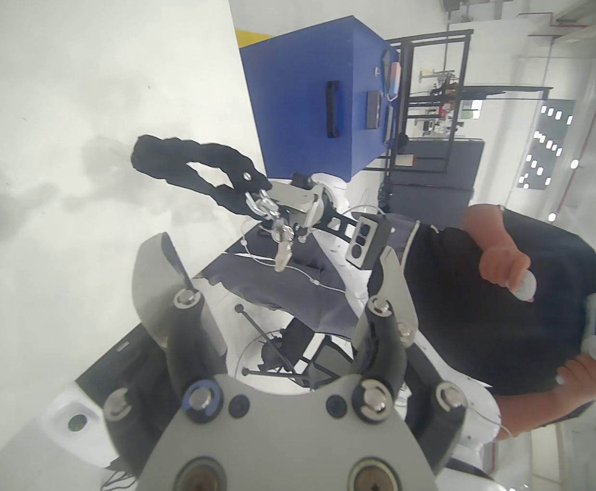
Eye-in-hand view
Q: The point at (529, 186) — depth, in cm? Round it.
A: 493 cm.
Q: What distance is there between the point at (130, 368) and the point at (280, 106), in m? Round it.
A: 1.01 m.
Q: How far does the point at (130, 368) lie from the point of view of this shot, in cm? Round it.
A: 76 cm.
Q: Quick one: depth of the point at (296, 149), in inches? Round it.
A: 29 in.
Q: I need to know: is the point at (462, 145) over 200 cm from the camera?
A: Yes.
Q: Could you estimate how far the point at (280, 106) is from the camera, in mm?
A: 687 mm.
